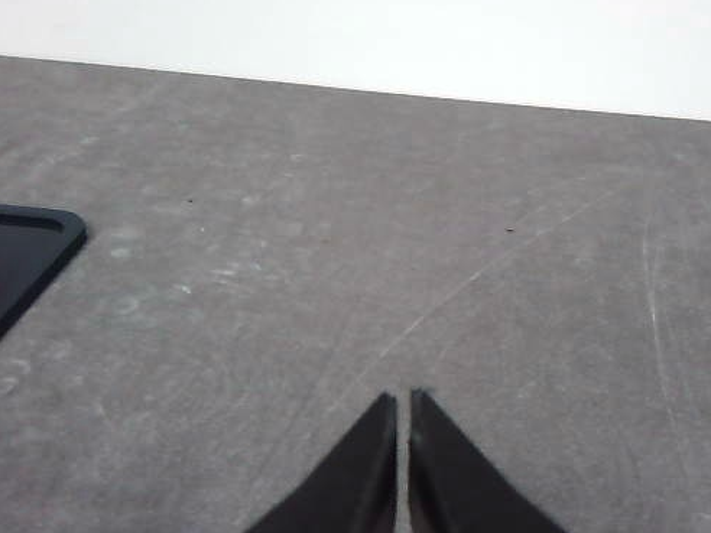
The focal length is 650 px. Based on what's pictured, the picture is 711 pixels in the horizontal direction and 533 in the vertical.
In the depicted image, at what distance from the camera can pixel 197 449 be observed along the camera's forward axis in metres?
0.28

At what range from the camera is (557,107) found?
690 millimetres

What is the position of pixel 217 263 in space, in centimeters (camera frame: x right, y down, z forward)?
(-8.3, -0.2, 40.2)

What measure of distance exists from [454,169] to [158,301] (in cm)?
27.6

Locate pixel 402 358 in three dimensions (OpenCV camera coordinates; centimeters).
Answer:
(2.4, 4.7, 33.4)

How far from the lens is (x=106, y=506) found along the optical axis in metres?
0.26

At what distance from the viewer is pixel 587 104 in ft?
2.24

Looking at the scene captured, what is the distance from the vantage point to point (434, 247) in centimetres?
43.1

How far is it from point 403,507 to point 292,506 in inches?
7.37

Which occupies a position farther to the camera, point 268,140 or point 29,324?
point 268,140

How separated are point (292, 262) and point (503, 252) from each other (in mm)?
139

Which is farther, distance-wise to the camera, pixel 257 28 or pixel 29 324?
pixel 257 28

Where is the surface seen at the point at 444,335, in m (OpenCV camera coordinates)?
(0.048, 0.038, 0.352)

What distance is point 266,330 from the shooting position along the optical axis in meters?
0.35

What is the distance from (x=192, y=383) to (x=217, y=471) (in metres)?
0.06

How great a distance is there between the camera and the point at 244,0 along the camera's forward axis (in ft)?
2.19

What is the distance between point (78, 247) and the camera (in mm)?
407

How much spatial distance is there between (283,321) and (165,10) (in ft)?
1.52

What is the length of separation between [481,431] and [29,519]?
0.598ft

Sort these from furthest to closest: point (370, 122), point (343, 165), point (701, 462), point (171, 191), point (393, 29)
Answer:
1. point (393, 29)
2. point (370, 122)
3. point (343, 165)
4. point (171, 191)
5. point (701, 462)

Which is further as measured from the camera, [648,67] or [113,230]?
[648,67]

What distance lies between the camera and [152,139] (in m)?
0.56

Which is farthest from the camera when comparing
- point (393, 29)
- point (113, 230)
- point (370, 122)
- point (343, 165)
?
point (393, 29)
